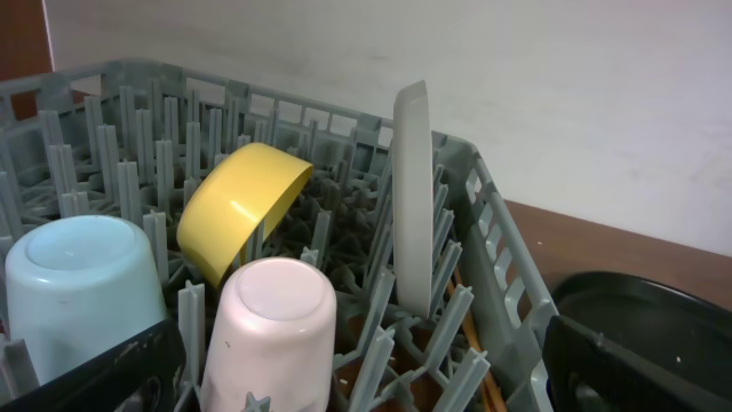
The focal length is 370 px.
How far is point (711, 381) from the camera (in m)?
0.361
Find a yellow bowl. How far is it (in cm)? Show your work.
Location: (247, 192)
Edges: (187, 257), (287, 155)
Apparent size = sqrt((287 - 187)^2 + (257 - 155)^2) = 143 px
Physical size: about 9.7 cm
Depth = focal length * physical size / apparent size = 370 * 9.7 / 143 = 25.1 cm
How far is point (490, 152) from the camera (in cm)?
60.5
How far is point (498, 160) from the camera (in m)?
0.610
